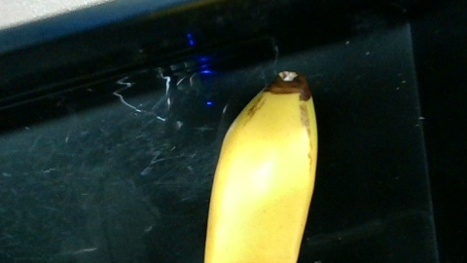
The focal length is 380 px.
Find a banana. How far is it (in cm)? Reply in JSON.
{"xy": [263, 186], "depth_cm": 12.3}
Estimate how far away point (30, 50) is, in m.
0.068
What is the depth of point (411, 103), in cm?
18.3
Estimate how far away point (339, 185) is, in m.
0.191
